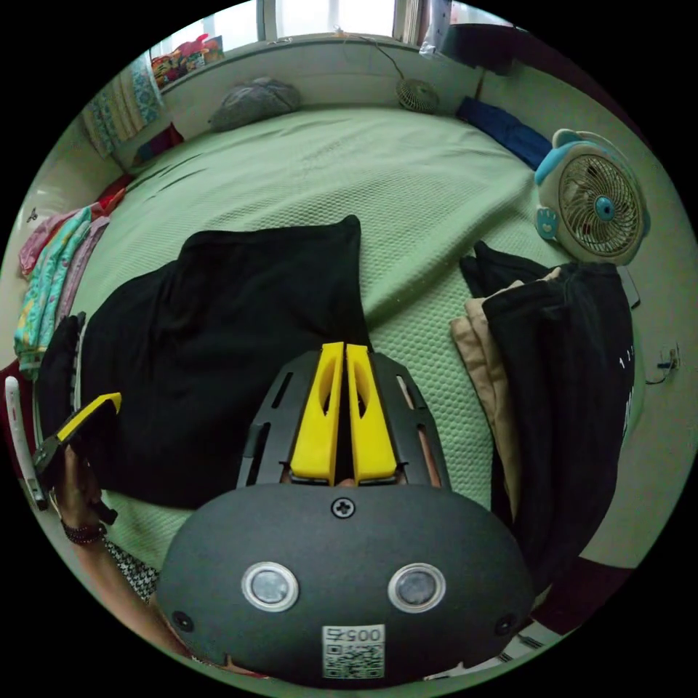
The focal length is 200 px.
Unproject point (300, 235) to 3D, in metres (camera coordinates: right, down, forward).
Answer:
(-0.066, -0.157, 0.236)

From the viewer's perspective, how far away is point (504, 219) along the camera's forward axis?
24.3 centimetres

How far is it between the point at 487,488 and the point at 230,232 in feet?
1.488

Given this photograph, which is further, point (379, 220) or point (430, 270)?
point (379, 220)

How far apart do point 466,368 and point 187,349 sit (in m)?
0.306

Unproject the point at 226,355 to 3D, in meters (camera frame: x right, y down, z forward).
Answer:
(-0.129, 0.001, 0.188)

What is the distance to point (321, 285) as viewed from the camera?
20.8cm

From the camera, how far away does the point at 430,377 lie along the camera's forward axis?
0.188 meters

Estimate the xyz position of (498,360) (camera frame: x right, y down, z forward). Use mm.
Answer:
(135, 5, 158)

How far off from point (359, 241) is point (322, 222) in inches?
2.67

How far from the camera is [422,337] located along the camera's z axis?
197mm

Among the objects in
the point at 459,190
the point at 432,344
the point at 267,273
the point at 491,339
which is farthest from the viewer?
the point at 459,190

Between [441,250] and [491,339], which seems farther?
[441,250]

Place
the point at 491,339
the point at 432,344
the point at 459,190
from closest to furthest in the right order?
the point at 491,339 → the point at 432,344 → the point at 459,190

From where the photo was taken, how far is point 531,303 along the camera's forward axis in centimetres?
12.4

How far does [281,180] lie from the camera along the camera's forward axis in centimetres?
28.0

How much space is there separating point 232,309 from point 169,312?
0.300 ft

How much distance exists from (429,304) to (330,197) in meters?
0.218

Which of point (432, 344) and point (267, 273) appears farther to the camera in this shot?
point (267, 273)

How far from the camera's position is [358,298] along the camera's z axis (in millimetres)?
195

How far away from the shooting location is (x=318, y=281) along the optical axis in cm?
21.1

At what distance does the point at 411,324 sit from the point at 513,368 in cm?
10.6

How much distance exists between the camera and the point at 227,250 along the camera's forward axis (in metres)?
0.222
